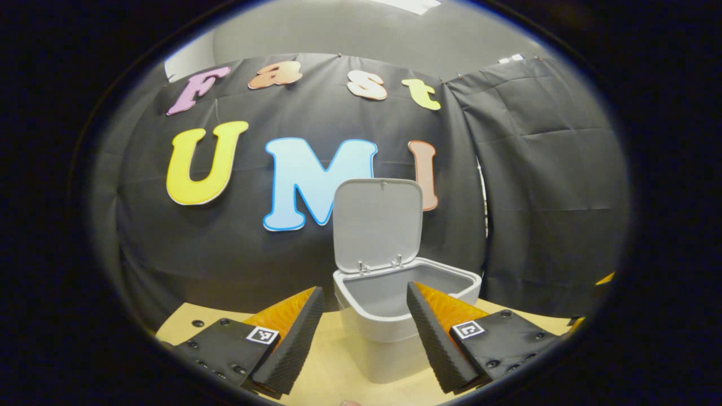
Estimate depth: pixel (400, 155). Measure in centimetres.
71.0 centimeters

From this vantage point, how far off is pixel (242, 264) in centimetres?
48.1 centimeters

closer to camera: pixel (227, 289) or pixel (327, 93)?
Pixel (227, 289)

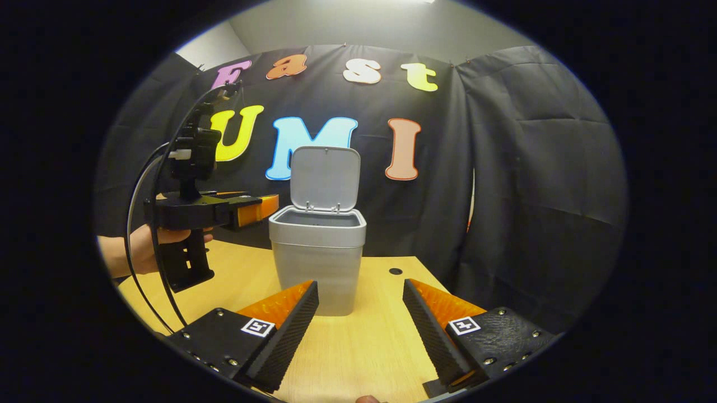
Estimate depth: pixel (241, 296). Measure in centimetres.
35.2 centimeters

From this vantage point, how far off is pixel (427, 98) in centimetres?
68.1 centimeters

